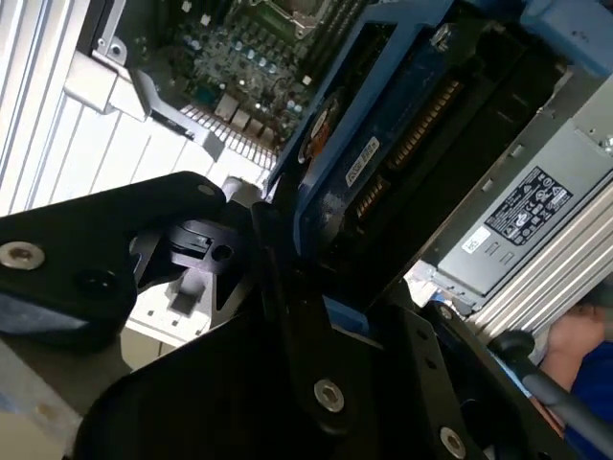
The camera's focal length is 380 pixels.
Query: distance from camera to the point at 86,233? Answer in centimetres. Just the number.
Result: 7.2
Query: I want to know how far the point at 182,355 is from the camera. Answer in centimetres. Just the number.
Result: 6.6
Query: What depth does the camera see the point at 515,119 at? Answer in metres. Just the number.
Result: 0.083
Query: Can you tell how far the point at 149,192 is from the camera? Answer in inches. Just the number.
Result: 3.5
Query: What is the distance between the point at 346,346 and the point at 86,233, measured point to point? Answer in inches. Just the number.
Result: 2.4
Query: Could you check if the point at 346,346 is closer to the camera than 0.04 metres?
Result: no
